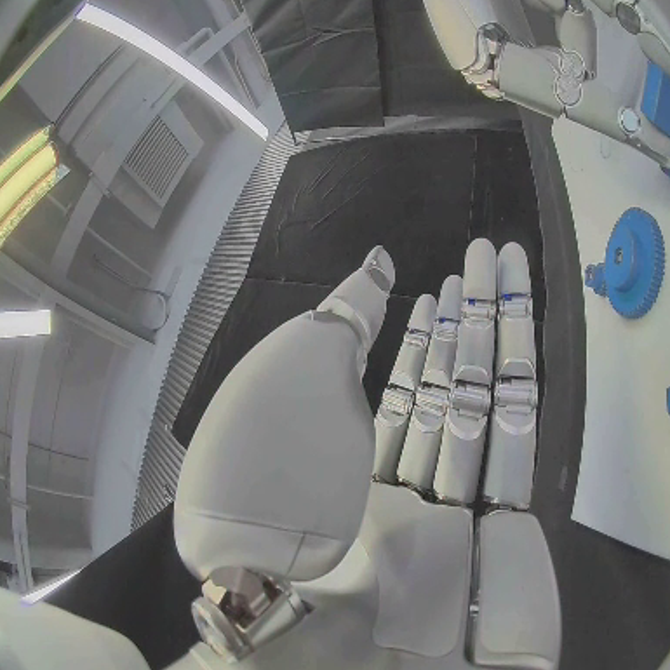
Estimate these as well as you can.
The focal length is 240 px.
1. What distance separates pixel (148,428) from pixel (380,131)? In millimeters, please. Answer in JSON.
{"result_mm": 2058}
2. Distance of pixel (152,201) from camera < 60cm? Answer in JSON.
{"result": false}
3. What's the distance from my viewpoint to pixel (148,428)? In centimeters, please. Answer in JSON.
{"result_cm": 127.3}
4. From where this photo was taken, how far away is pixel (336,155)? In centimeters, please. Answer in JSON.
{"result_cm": 120.0}
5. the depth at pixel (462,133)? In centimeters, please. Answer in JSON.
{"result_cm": 87.4}
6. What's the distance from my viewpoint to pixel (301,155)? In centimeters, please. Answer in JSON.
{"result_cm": 138.2}
